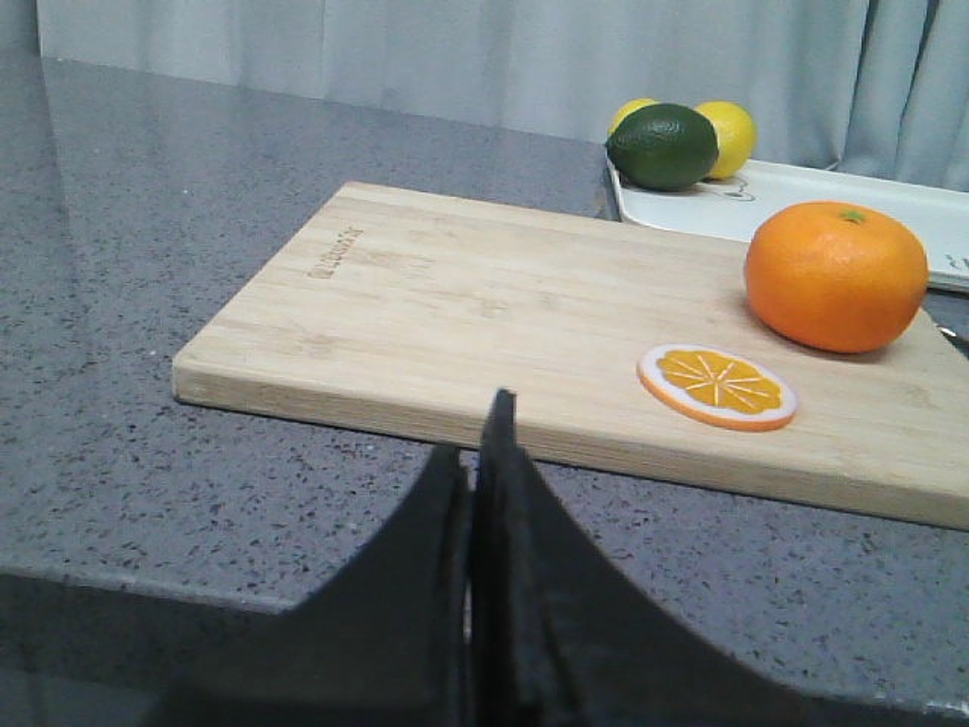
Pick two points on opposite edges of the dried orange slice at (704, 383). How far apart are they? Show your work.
Actual size ~ 5.8 cm
Edges: (639, 361), (794, 413)
Apparent size = sqrt((794 - 639)**2 + (413 - 361)**2) = 163 px
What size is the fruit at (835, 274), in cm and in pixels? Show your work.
Actual size ~ 6.6 cm
Edges: (812, 345), (858, 206)
Apparent size = sqrt((858 - 812)**2 + (345 - 206)**2) = 146 px
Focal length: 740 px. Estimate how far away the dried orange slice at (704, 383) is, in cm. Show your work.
Depth = focal length * actual size / apparent size = 740 * 5.8 / 163 = 26.3 cm
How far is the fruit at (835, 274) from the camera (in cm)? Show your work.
Depth = focal length * actual size / apparent size = 740 * 6.6 / 146 = 33.5 cm
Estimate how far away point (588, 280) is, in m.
0.368
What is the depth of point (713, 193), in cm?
62.1
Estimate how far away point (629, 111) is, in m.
0.642
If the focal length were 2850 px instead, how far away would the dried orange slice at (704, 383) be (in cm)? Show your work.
Depth = focal length * actual size / apparent size = 2850 * 5.8 / 163 = 101.4 cm
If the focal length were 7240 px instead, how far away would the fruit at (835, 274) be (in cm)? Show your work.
Depth = focal length * actual size / apparent size = 7240 * 6.6 / 146 = 327.3 cm
